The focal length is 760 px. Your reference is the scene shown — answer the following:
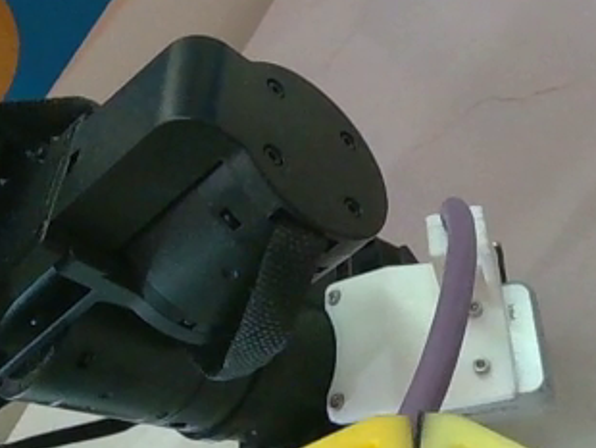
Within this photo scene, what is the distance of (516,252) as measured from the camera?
0.381 meters

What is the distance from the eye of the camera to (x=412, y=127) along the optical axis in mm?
507

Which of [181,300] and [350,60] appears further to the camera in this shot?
[350,60]

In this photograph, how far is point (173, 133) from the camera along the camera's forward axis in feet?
0.584

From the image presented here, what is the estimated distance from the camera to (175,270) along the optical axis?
0.659 feet

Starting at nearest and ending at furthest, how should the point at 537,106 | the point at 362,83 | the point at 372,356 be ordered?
the point at 372,356 < the point at 537,106 < the point at 362,83

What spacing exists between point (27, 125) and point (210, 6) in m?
0.635

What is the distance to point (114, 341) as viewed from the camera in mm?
226

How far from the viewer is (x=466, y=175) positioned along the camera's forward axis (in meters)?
0.439

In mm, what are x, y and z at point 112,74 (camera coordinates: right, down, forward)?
(-188, -155, 805)

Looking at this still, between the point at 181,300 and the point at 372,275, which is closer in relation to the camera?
the point at 181,300

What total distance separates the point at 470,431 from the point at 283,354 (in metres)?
0.178

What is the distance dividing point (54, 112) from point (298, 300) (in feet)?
0.323

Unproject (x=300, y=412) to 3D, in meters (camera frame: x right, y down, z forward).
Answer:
(0.002, 0.066, 0.270)

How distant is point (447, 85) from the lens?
0.502 meters

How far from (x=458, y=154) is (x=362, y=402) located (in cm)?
23.4

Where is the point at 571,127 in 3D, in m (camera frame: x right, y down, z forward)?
(0.149, -0.052, 0.392)

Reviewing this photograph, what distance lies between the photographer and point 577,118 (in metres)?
0.392

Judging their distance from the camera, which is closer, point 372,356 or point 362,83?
point 372,356

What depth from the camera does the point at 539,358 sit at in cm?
23.9

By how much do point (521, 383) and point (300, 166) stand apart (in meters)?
0.106

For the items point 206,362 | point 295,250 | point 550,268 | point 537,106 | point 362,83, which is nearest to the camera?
point 295,250

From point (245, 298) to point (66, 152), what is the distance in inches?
2.56
